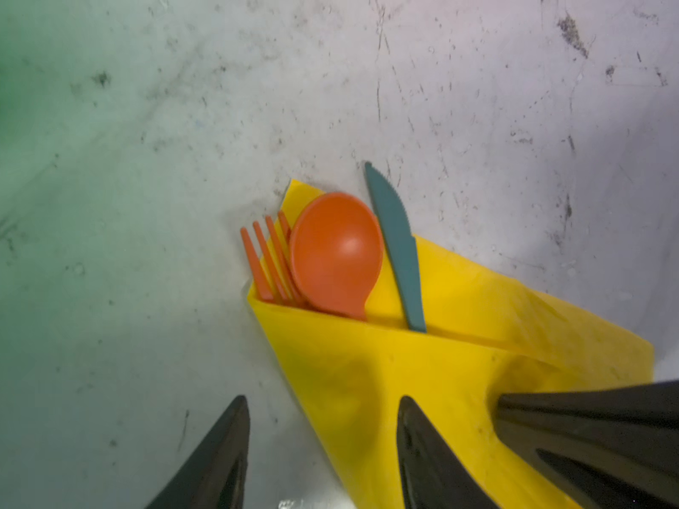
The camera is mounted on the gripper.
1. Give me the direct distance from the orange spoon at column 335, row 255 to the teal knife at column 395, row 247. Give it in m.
That's roughly 0.031 m.
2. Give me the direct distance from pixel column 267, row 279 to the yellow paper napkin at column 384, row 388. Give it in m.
That's roughly 0.061 m.
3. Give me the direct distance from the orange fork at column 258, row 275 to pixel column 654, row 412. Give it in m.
That's roughly 0.136 m.
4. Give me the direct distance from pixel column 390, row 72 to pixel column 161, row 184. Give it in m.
That's roughly 0.119 m.
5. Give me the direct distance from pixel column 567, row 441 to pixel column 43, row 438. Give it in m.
That's roughly 0.177 m.
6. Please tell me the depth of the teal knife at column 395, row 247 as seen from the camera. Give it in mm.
129 mm, roughly.
